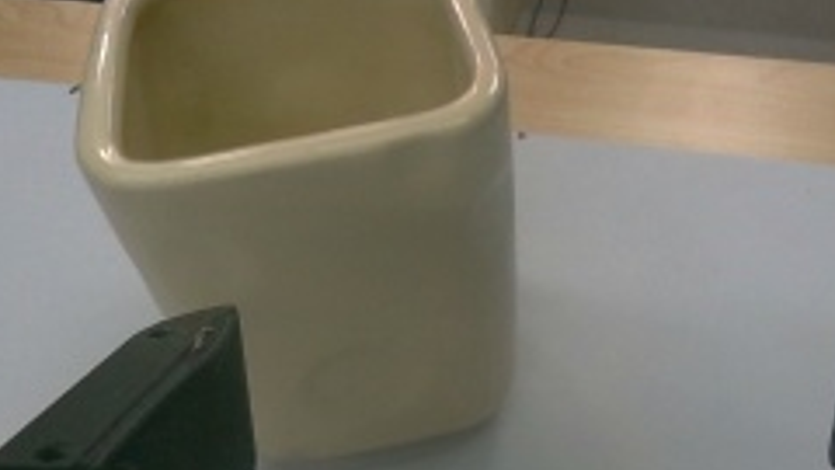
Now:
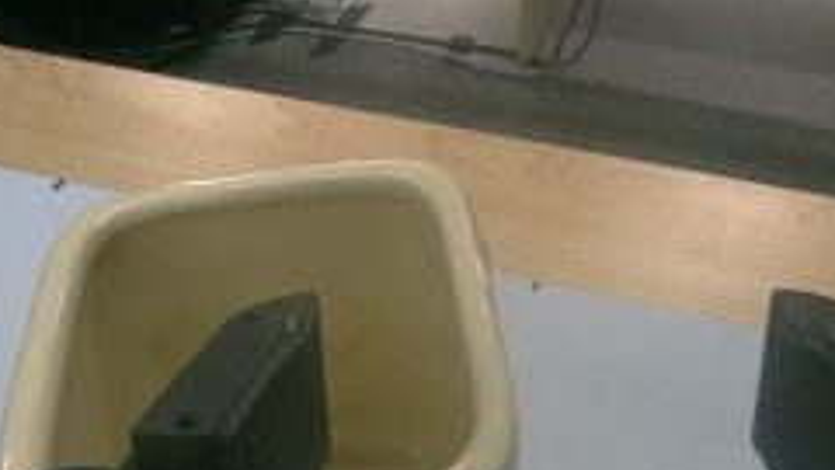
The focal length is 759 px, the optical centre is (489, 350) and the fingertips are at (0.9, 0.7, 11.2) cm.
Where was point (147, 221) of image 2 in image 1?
out of view
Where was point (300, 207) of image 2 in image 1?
out of view
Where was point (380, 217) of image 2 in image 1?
out of view
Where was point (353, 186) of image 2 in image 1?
out of view
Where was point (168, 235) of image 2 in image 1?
[202, 4]
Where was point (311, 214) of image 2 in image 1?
out of view
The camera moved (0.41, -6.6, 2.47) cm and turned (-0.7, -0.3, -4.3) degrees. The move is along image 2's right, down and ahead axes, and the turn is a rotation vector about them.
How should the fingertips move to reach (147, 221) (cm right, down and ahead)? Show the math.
Match in image 1: out of view, so can't triangulate
Estimated depth ≈ 15.1 cm
Right of the camera = (x - centre x) · depth / focal length = (147 - 489) · 15.1 / 759 = -6.8 cm
Down from the camera = (y - centre y) · depth / focal length = (221 - 350) · 15.1 / 759 = -2.6 cm
Offset = (right, down, depth) - fingertips = (-6.8, -2.6, 15.1) - (0.9, 0.7, 11.2) = (-7.7, -3.3, 3.9) cm
Between the fingers? no
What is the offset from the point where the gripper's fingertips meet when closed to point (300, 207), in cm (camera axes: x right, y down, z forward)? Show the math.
Match in image 1: out of view, so can't triangulate
Estimated depth ≈ 15.8 cm
Right of the camera = (x - centre x) · depth / focal length = (300 - 489) · 15.8 / 759 = -3.9 cm
Down from the camera = (y - centre y) · depth / focal length = (207 - 350) · 15.8 / 759 = -3.0 cm
Offset = (right, down, depth) - fingertips = (-3.9, -3.0, 15.8) - (0.9, 0.7, 11.2) = (-4.8, -3.7, 4.6) cm
Between the fingers? no
